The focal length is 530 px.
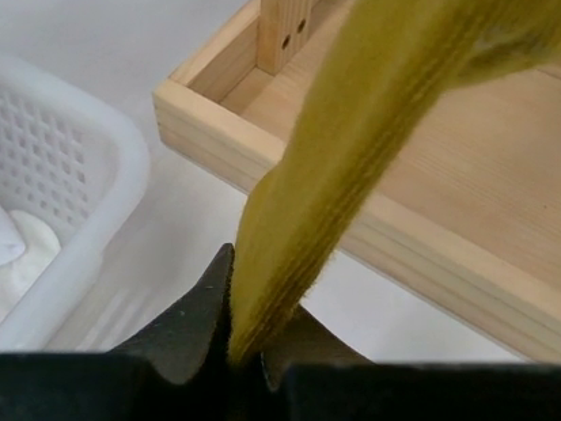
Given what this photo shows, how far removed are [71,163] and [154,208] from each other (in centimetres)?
7.7

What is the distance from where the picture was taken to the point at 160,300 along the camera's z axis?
0.303m

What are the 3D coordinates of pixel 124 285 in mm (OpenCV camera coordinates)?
(-90, 43, 305)

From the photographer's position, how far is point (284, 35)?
1.212ft

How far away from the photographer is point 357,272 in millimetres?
321

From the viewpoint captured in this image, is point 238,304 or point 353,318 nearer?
point 238,304

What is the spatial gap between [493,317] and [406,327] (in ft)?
0.151

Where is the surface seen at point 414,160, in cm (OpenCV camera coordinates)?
(9.0, -3.4, 36.1)

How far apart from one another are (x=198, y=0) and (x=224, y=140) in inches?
7.50

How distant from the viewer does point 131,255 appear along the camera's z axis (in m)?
0.315

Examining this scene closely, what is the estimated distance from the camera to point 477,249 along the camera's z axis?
0.276 metres

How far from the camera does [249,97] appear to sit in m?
0.379

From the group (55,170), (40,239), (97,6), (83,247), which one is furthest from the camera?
(97,6)

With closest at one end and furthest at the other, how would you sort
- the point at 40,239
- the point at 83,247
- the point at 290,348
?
1. the point at 290,348
2. the point at 83,247
3. the point at 40,239

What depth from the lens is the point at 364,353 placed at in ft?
0.972

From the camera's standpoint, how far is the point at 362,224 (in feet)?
0.966

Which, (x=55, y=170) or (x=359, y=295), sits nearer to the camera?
(x=55, y=170)

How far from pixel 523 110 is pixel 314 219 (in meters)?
0.367

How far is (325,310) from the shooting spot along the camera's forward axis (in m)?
0.307

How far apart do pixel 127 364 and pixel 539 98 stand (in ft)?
1.396

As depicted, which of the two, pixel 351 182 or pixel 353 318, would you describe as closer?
pixel 351 182

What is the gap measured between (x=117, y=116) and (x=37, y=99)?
4.4 centimetres

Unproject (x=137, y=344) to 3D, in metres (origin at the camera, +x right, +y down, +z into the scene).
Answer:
(-0.022, 0.020, 0.081)
